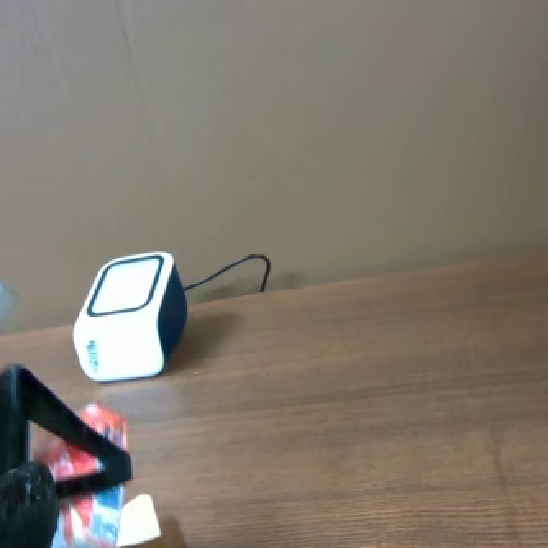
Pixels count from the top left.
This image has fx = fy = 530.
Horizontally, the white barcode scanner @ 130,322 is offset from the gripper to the left.
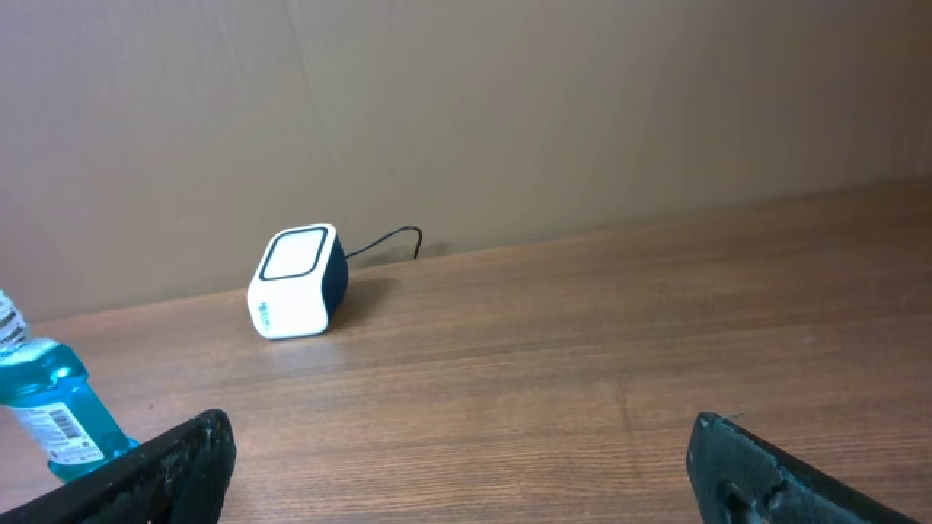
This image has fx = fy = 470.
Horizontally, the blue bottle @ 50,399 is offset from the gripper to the left.
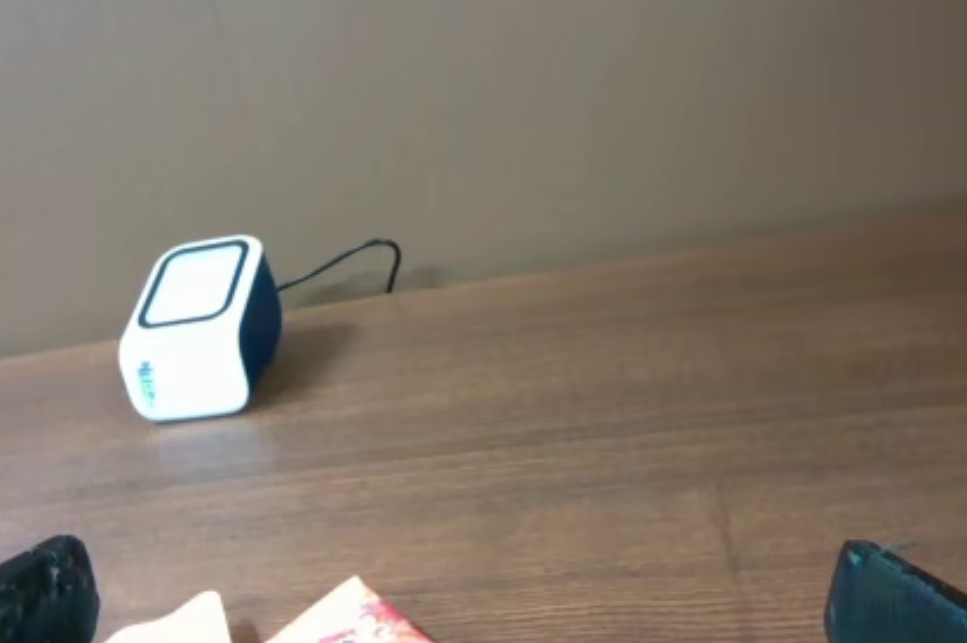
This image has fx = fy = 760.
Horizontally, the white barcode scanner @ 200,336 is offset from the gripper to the left.
